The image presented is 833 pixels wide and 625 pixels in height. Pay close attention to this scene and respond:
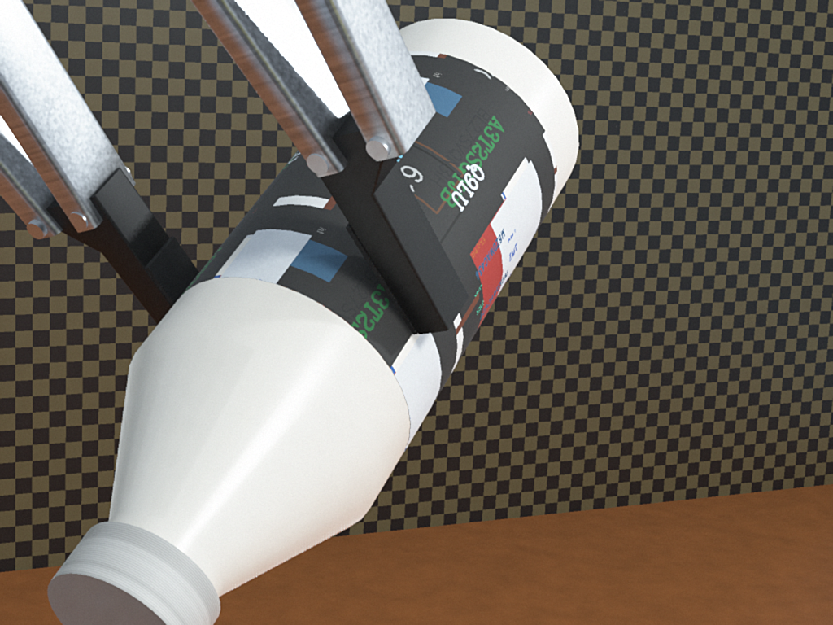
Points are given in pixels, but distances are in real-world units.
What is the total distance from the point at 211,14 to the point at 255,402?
0.074 m

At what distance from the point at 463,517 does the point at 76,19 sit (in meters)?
1.378

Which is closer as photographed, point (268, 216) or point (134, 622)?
point (134, 622)

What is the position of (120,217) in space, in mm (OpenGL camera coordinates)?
(-65, 21, -347)

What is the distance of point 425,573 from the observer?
10.475 ft

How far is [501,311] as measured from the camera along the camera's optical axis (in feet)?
11.356

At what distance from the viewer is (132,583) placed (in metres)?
0.284

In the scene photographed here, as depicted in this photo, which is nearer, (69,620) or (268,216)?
(69,620)

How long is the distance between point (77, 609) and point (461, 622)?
2.700 meters

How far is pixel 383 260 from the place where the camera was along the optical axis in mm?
315

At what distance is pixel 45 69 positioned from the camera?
0.334 m

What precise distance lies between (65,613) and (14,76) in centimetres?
11.1

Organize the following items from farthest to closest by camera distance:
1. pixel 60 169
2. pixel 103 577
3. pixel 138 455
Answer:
pixel 60 169
pixel 138 455
pixel 103 577

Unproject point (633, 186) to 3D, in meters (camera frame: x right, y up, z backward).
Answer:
(0.491, 0.284, -3.548)

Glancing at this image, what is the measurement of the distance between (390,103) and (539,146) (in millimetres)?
92

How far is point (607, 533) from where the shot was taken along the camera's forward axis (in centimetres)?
350.0

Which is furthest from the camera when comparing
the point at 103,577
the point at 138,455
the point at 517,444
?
the point at 517,444

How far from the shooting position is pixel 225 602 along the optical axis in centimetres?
298.3

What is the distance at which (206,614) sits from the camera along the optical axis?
0.963 feet

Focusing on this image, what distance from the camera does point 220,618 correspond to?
2.906 m

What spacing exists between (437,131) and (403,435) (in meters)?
0.072

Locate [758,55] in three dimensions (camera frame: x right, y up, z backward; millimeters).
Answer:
(791, 594, -3628)

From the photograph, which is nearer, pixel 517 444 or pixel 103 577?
pixel 103 577
